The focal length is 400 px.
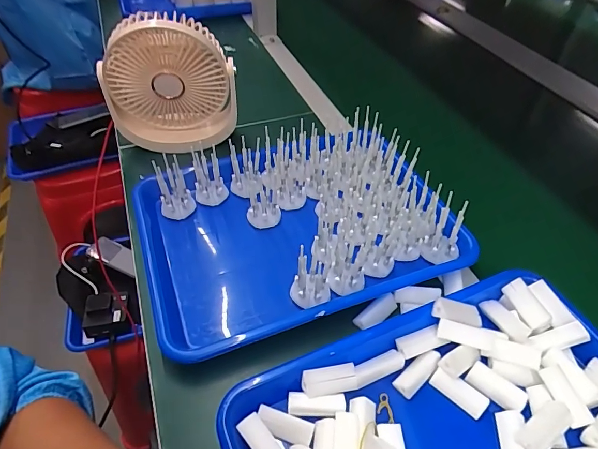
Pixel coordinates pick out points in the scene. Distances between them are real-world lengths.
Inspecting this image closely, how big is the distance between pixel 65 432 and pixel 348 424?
208 millimetres

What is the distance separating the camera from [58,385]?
0.340 metres

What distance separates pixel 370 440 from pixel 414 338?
0.330ft

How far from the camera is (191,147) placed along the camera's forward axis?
0.538m

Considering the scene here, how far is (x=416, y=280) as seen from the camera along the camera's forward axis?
0.389m

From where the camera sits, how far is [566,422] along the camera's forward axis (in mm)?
299

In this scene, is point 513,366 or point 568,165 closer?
point 513,366

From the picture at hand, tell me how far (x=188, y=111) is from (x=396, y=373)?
41.5 centimetres

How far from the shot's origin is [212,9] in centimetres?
84.7

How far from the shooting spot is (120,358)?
2.365 ft

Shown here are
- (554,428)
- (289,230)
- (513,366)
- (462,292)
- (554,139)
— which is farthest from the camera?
(554,139)

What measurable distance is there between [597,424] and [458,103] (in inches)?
34.10

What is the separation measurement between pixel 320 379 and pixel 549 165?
1783mm

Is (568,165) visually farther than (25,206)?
Yes

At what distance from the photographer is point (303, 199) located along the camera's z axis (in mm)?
483

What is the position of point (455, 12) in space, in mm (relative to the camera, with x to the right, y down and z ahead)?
(383, -518, 970)

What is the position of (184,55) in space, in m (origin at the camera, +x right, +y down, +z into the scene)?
(-0.140, -0.207, 0.487)

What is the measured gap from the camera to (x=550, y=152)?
1.707m

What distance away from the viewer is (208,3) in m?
0.821

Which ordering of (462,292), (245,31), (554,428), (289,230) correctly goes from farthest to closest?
(245,31) > (289,230) > (462,292) > (554,428)

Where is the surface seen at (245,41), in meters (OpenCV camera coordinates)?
(-0.101, -0.351, 0.759)

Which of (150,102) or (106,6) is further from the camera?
(106,6)

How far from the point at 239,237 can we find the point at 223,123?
0.617 feet
